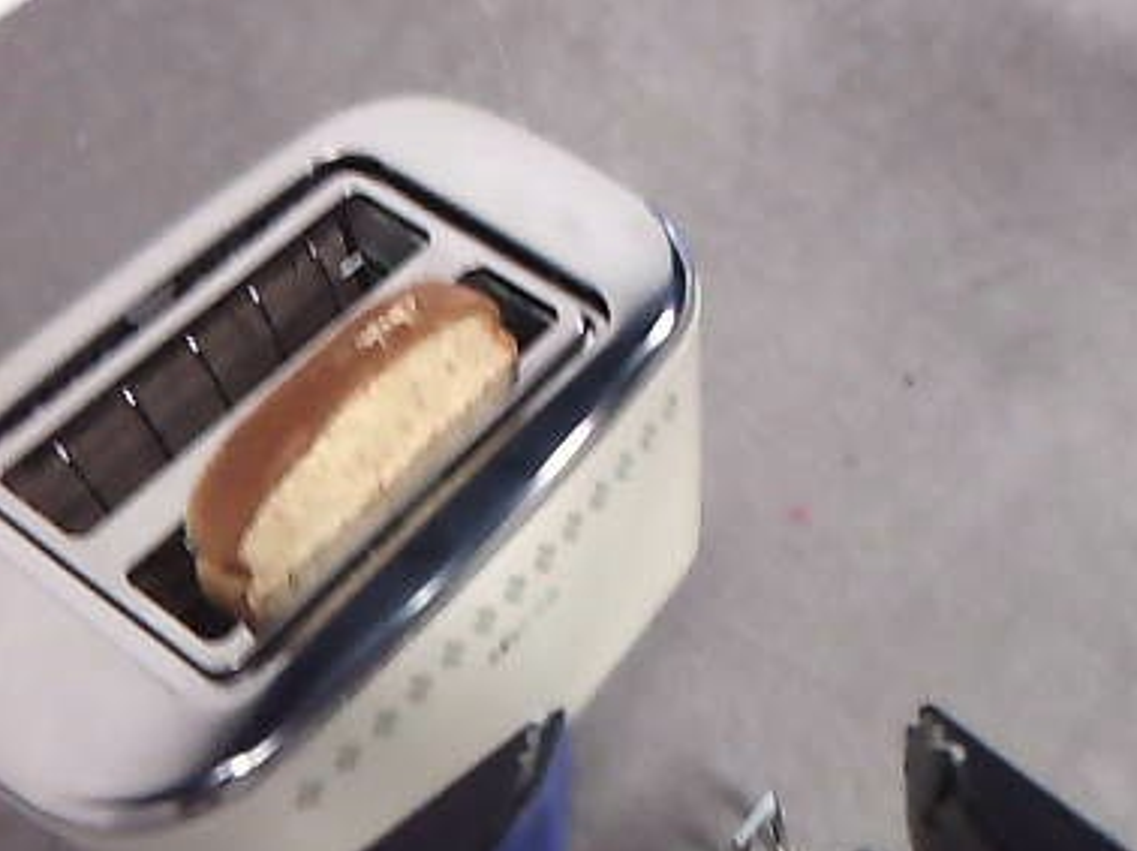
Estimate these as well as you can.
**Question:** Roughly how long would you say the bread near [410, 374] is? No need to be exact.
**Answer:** 10 centimetres

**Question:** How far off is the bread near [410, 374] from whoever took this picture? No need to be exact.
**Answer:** 36 centimetres

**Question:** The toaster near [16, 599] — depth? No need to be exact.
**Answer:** 37 centimetres

